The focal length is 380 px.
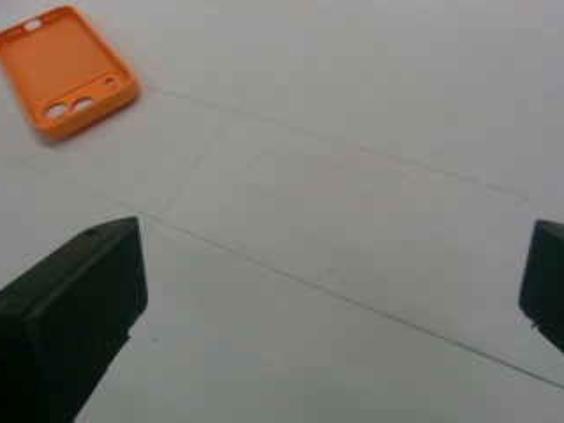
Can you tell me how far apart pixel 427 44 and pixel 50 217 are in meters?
0.28

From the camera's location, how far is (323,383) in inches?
6.73

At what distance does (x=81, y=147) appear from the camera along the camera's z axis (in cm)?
26.4

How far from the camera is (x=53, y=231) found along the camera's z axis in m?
0.23

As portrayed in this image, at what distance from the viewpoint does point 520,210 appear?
202 millimetres

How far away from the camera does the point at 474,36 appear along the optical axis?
11.05 inches

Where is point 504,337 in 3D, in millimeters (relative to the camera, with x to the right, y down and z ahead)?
(102, 58, 171)

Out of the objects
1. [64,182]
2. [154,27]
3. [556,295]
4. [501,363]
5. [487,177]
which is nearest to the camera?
[556,295]

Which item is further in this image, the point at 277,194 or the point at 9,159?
the point at 9,159

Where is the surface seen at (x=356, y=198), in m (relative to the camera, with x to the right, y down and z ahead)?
(0.043, -0.008, 0.218)

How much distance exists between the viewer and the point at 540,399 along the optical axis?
157mm

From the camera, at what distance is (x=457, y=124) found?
23.8cm

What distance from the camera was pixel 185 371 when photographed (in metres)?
0.18

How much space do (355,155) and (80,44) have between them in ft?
0.84

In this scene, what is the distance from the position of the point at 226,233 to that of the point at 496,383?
149 millimetres

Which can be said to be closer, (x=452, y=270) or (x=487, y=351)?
(x=487, y=351)

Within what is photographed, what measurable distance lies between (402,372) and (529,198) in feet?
0.39

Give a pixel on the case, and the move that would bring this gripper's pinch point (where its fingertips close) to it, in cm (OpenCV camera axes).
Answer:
(62, 71), offset (-18.7, -11.8, 19.6)
